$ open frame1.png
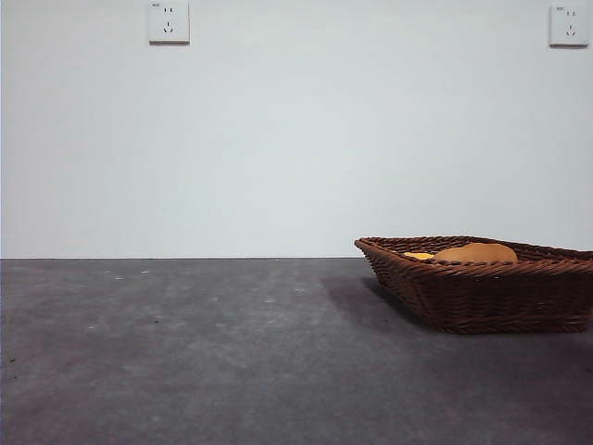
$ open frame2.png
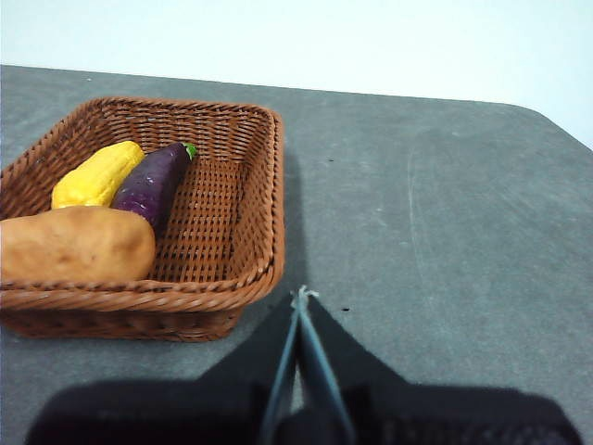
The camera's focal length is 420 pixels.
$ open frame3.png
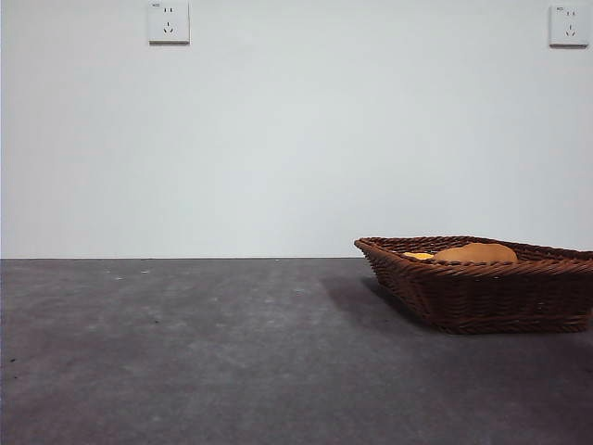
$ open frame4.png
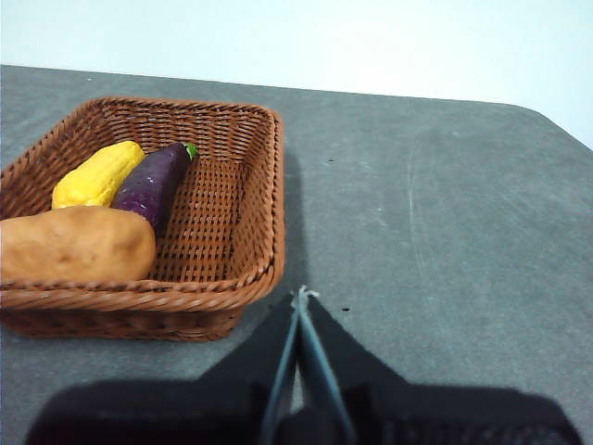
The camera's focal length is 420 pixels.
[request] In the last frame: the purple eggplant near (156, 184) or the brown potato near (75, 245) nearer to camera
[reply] The brown potato is closer.
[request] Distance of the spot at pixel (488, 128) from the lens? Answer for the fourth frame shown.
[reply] Roughly 623 mm from the viewpoint.
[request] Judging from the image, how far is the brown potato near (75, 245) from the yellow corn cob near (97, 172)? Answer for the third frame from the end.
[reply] About 106 mm, straight-line.
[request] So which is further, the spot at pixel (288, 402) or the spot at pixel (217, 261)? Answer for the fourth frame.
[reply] the spot at pixel (217, 261)
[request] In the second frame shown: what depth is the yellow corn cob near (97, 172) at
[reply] Its depth is about 308 mm.
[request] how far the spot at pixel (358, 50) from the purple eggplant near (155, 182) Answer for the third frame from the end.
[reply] The distance is about 481 mm.
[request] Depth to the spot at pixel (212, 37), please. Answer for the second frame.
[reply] The depth is 659 mm.
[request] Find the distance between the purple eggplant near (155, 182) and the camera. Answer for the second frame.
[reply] The depth is 308 mm.
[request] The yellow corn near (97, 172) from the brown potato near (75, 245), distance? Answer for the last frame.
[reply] That's roughly 106 mm.
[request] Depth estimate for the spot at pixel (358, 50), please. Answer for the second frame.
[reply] About 673 mm.
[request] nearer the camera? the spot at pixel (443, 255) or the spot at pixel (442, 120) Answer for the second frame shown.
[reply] The spot at pixel (443, 255) is closer.
